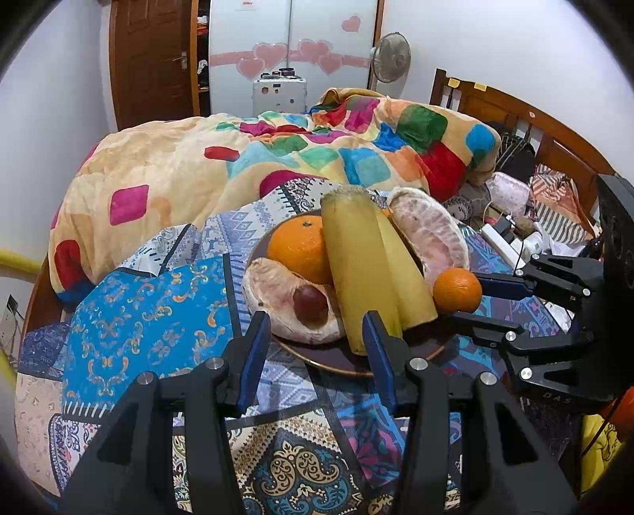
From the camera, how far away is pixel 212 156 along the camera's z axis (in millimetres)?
452

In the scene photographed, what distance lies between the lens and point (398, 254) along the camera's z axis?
0.17 meters

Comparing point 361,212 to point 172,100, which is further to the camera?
point 172,100

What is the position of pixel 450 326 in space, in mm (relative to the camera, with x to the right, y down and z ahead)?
(89, 47, 141)

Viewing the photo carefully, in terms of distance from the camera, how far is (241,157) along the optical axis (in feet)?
1.41

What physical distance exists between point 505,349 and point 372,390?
9.2cm

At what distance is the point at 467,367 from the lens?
15.5 cm

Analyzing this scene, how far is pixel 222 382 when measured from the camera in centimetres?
6.7

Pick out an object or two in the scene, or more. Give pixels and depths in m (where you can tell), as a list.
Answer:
- colourful quilt (277, 158)
- dark round plate (317, 356): 0.147 m
- wooden headboard (526, 123)
- dark red fruit (310, 302): 0.146 m

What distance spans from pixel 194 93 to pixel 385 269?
1.92 meters

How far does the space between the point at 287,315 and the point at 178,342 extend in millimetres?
99

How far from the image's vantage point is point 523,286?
4.97 inches

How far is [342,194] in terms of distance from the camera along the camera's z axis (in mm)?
150

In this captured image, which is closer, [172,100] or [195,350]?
[195,350]

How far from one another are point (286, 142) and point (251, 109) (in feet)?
4.58

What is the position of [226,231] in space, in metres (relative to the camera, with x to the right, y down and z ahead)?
(-0.136, -0.036, 0.345)

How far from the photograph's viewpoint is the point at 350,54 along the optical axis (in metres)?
1.52

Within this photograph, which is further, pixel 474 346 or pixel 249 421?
pixel 474 346
